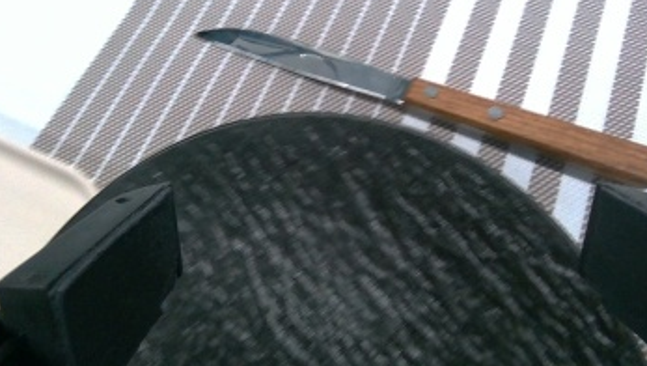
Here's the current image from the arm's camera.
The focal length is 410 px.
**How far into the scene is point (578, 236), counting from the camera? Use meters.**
That's 0.149 meters.

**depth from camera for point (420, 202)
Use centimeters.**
I'd estimate 14.2 centimeters.

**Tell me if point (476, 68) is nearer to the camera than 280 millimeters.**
yes

